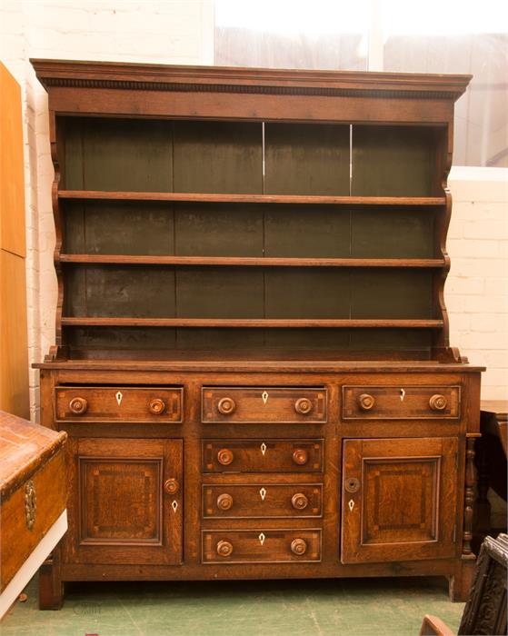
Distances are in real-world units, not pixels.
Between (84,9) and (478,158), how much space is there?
2287 mm

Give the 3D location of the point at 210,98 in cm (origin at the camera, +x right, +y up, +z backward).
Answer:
(-20, 99, -190)

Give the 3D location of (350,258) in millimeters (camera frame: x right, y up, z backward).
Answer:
(483, 298, -2104)

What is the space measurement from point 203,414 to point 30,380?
40.6 inches

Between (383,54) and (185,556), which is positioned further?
(383,54)

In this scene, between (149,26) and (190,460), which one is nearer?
(190,460)

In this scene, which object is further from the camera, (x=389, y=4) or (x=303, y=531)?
(x=389, y=4)

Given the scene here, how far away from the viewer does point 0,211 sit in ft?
6.01

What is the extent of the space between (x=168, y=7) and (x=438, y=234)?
1811 millimetres

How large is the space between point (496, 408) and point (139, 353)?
1729 mm

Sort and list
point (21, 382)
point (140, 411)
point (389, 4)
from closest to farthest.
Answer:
point (140, 411), point (21, 382), point (389, 4)

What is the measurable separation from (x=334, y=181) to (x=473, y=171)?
897 mm

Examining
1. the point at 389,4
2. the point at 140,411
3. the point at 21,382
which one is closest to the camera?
the point at 140,411

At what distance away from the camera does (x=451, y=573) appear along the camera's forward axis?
1.78 m

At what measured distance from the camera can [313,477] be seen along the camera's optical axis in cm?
173

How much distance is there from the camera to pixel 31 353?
213 centimetres

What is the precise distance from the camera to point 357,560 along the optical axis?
1.73 meters

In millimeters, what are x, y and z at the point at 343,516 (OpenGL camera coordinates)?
(366, -817, -1727)

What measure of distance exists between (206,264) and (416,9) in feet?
6.36

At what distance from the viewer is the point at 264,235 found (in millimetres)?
2143

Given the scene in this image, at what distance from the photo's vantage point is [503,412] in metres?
1.89

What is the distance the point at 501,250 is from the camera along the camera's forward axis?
2.35 meters

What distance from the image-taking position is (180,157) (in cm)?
211
